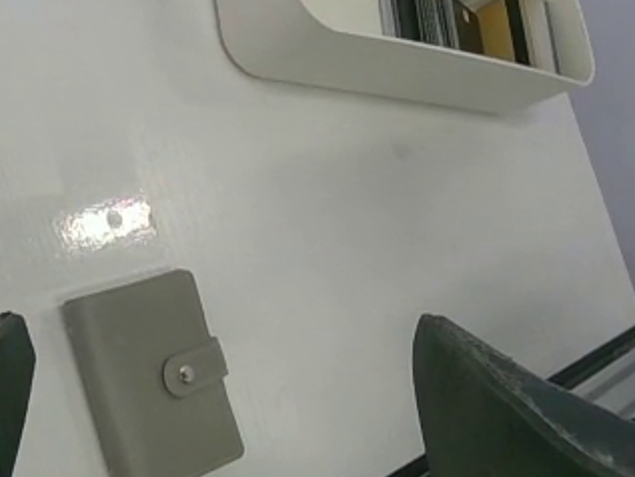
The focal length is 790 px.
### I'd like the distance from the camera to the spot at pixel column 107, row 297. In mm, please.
about 386mm

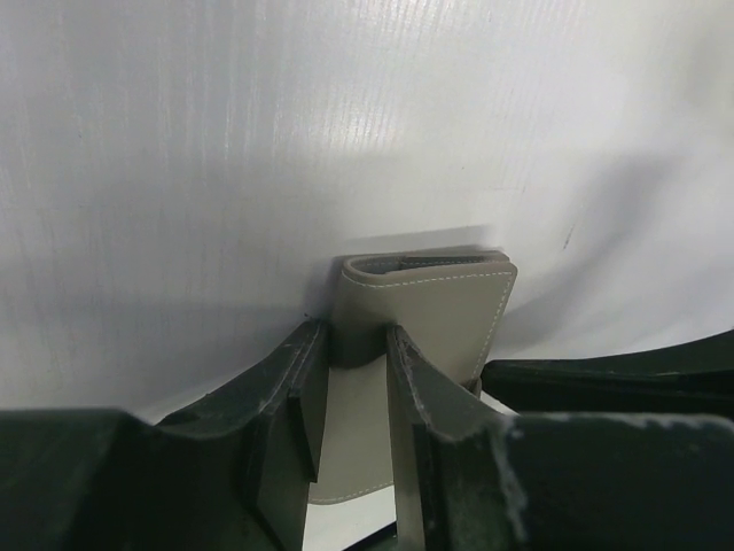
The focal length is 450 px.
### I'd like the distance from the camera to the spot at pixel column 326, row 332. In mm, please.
about 139mm

